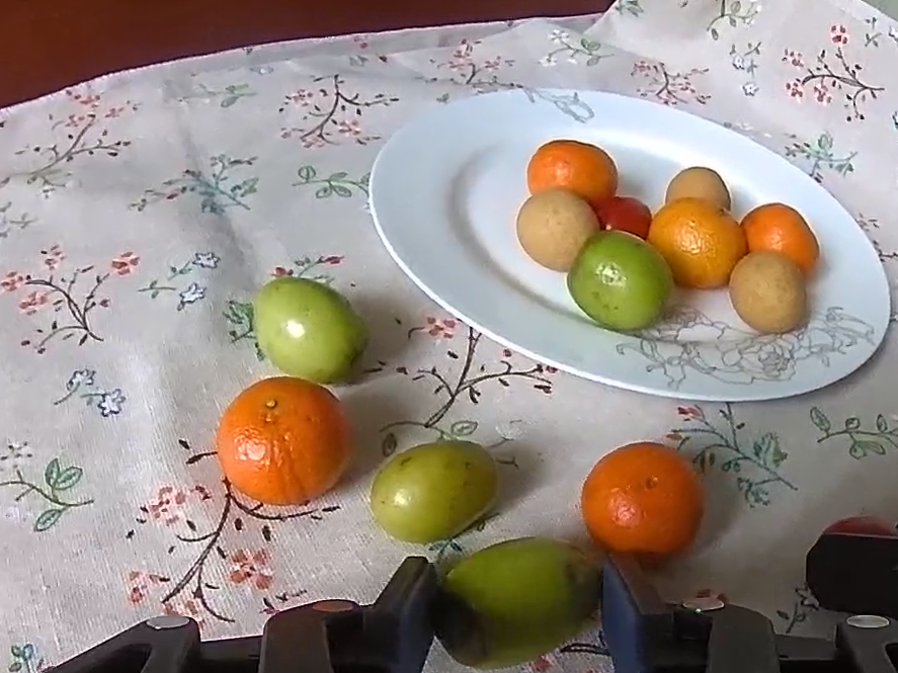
Drawing a vertical divider line midway between the oval green fruit at (434, 489) and the cherry tomato at (615, 211), which side of it is the oval green fruit at (434, 489) on, right or left?
left
In OpenGL-style texture coordinates with v = 0 at the bottom of the image, which has the smaller v, the oval green fruit at (434, 489) or the cherry tomato at (615, 211)?
the oval green fruit
If this were one lens of a stereo pair, which would show the smaller disparity between left and right images: the cherry tomato at (615, 211) or the oval green fruit at (434, 489)?
the cherry tomato
